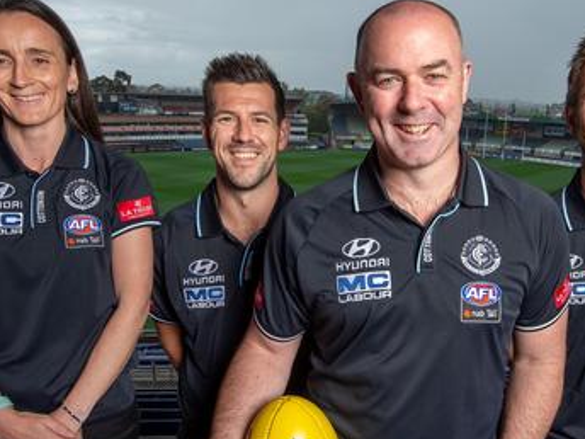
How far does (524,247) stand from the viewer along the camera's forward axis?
5.83ft

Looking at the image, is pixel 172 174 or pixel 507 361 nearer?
pixel 507 361

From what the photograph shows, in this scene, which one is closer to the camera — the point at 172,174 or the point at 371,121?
the point at 371,121

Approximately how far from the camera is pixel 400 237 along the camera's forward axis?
71.1 inches

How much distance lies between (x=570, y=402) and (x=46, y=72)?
7.59 ft

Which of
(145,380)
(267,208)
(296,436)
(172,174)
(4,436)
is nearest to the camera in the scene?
(296,436)

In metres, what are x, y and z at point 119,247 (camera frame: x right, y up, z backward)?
(-0.62, -0.10, -2.22)

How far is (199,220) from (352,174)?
0.97m

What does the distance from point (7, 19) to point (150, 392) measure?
5.37 meters

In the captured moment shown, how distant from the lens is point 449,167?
1844 mm

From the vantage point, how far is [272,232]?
191 cm

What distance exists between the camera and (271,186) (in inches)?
106

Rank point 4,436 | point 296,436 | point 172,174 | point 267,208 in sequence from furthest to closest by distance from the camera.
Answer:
1. point 172,174
2. point 267,208
3. point 4,436
4. point 296,436

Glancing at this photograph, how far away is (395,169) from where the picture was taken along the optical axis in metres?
1.84

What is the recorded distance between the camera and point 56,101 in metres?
2.29

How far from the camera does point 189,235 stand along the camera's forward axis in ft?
8.77

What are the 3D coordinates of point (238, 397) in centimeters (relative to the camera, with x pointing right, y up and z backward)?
(-17, -57, -191)

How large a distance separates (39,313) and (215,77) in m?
1.22

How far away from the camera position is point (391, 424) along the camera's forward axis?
176 cm

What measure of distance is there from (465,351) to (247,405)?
2.31 ft

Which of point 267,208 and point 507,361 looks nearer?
point 507,361

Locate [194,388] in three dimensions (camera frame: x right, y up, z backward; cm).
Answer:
(-42, -74, -261)

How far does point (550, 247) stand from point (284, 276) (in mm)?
829
